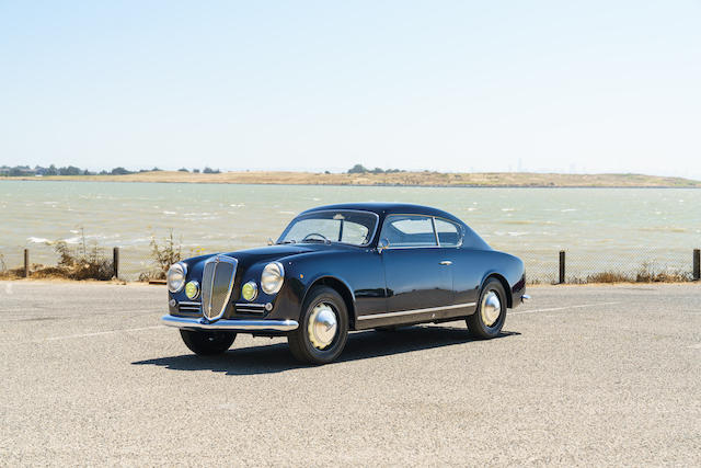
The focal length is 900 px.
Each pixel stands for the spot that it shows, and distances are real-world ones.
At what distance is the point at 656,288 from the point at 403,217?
12761 millimetres

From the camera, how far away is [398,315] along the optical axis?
397 inches

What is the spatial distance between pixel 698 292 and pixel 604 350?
1057 cm

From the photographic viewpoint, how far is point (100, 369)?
9.02 meters

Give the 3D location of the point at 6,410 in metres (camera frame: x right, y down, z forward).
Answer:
(-2.73, 1.40, 7.14)

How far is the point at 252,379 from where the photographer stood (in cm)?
856

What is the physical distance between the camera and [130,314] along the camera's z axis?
47.5 feet

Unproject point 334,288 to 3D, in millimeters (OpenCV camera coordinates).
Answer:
(-168, 579, 9523)

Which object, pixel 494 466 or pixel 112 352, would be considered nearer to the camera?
pixel 494 466

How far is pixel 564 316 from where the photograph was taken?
46.4ft

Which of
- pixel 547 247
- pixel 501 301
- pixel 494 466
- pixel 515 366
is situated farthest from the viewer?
pixel 547 247

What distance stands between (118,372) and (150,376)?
43cm

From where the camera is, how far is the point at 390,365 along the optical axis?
30.8 feet

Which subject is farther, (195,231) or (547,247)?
(195,231)

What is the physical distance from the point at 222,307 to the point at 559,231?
63296 millimetres

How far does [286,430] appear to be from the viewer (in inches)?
255

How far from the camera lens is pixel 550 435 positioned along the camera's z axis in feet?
20.8

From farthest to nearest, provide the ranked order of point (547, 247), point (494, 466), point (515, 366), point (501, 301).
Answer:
point (547, 247), point (501, 301), point (515, 366), point (494, 466)

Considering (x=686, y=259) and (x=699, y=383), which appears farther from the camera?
(x=686, y=259)

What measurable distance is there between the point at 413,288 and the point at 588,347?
7.31 ft

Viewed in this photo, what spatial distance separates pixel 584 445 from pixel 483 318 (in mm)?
5306

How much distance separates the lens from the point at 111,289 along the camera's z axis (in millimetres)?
20078

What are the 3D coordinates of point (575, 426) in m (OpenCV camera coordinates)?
(1.65, 1.42, 6.62)
